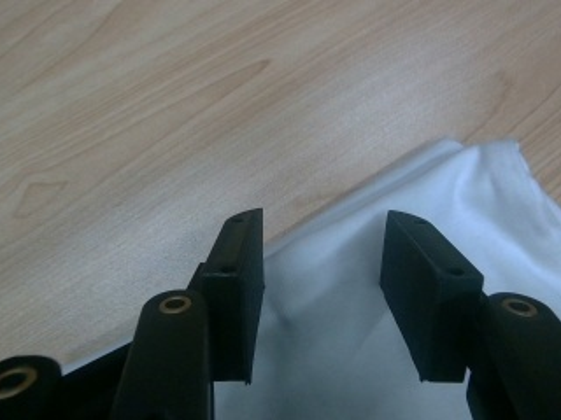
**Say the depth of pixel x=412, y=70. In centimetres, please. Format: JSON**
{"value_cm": 15.0}

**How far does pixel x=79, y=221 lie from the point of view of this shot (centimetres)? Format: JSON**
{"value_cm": 13.8}

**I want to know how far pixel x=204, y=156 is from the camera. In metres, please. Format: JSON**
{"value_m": 0.143}

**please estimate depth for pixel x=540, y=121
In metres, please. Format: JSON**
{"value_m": 0.141}

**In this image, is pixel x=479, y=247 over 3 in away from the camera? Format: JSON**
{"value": true}

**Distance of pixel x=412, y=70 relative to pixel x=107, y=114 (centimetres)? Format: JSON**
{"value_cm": 12.3}

